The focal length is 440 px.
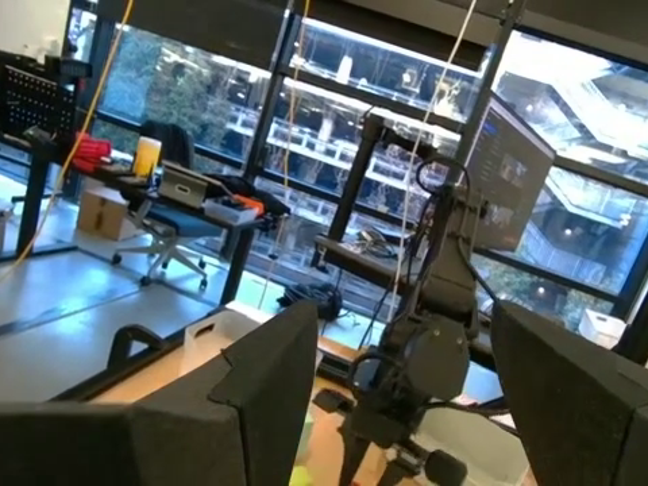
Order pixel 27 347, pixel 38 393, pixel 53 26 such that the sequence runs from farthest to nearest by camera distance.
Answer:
pixel 53 26, pixel 27 347, pixel 38 393

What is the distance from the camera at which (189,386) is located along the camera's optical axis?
0.066 metres

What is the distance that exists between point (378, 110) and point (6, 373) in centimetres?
283.5

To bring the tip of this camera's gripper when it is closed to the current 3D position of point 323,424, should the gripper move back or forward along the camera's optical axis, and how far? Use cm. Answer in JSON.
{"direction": "forward", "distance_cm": 59.0}

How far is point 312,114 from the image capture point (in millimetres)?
3613

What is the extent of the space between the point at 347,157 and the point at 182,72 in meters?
1.597

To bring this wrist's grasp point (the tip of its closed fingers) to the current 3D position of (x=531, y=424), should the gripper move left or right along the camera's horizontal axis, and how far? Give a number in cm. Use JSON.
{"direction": "right", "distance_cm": 2.1}

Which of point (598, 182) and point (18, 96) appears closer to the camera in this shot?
point (18, 96)

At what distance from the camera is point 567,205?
323.3cm

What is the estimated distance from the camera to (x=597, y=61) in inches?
119.48

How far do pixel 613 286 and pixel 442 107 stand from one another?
195.2 centimetres

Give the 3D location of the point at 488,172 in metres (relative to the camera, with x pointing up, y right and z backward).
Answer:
(0.181, 0.419, -1.081)

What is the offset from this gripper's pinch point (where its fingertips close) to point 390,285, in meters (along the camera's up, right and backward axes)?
(-0.100, 0.171, -1.115)

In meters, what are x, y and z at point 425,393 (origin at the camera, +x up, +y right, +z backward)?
(-0.144, 0.098, -0.408)

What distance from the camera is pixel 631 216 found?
3120 mm

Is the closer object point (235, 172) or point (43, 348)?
point (43, 348)

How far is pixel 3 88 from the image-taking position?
2285 mm

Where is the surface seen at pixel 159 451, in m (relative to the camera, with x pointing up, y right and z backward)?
(-0.020, -0.016, -0.043)

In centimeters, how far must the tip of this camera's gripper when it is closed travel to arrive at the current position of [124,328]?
73.1

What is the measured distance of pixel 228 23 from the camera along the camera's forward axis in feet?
11.863

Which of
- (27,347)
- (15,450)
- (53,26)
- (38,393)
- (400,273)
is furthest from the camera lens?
(53,26)

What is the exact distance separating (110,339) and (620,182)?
356.4 centimetres

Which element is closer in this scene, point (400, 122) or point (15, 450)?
point (15, 450)

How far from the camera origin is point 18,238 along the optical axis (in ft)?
9.316

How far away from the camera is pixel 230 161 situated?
150.92 inches

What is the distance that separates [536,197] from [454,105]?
2.156 meters

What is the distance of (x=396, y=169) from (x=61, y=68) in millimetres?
2205
